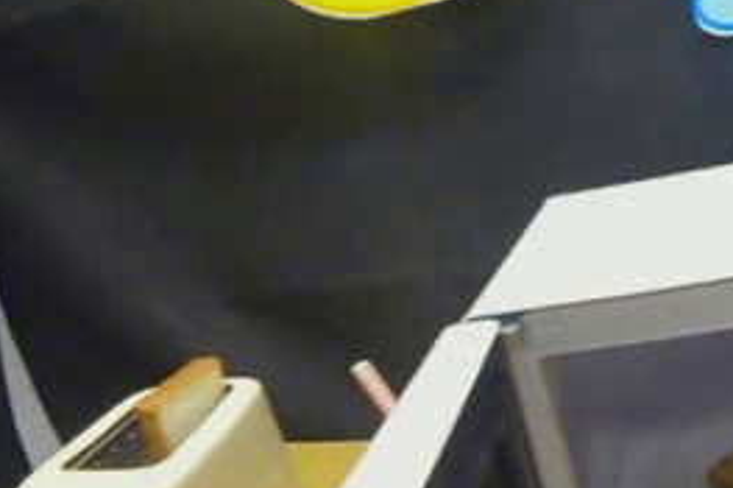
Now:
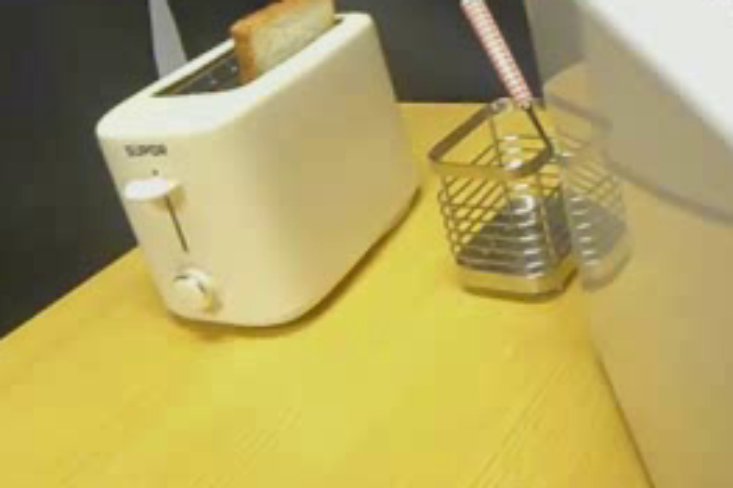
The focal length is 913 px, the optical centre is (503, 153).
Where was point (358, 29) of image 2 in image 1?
[249, 394]
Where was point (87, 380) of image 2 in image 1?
out of view
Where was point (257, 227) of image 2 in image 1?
out of view
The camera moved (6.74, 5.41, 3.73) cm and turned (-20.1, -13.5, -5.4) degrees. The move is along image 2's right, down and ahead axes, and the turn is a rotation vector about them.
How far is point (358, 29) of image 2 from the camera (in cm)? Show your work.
Same point in image 1: (249, 394)
Lens distortion: too large to triangulate
Estimated depth: about 63.6 cm
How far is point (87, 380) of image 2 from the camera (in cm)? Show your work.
Same point in image 1: out of view, so can't triangulate
Estimated depth: about 53.0 cm
